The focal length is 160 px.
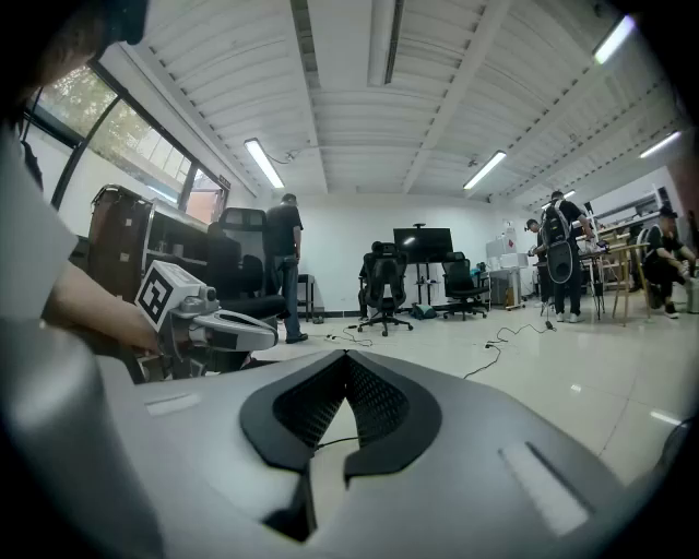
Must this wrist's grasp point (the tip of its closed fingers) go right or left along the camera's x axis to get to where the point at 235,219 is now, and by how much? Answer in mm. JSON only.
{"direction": "left", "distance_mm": 789}

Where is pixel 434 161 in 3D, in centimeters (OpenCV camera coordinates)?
(165.1, -219.4, 261.7)

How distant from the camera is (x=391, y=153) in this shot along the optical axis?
2557 millimetres

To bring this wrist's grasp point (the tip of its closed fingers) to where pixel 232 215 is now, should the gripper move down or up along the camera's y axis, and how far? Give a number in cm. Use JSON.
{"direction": "up", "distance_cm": 46.6}

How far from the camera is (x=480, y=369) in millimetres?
786

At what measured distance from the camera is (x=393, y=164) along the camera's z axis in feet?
9.290

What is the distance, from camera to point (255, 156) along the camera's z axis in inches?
72.93

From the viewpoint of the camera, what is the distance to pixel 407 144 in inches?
90.70

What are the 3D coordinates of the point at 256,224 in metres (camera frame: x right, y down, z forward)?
(-0.676, -0.364, 1.086)

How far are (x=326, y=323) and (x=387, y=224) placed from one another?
7.879 ft

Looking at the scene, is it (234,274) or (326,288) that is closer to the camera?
(234,274)

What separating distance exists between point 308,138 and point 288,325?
2715mm

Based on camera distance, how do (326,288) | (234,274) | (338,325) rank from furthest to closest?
(326,288), (338,325), (234,274)

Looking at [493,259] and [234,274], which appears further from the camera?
[493,259]

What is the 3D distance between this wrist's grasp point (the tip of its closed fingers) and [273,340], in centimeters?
13.6

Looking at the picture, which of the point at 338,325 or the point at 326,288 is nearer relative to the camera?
the point at 338,325

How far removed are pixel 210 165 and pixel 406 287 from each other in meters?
4.386

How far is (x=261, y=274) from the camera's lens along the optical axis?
101.6cm

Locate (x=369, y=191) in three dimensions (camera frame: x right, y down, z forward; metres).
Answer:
(0.500, -1.981, 3.694)

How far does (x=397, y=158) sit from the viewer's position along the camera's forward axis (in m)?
2.679

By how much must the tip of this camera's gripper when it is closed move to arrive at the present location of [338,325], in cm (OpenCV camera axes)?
(-15.9, 74.5, 236.9)

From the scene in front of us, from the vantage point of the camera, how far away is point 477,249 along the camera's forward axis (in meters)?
3.397

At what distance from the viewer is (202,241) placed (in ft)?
3.472

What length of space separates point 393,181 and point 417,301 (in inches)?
105.96

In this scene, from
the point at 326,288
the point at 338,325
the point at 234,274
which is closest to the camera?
the point at 234,274

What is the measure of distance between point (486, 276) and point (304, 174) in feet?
13.942

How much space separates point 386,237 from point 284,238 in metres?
2.361
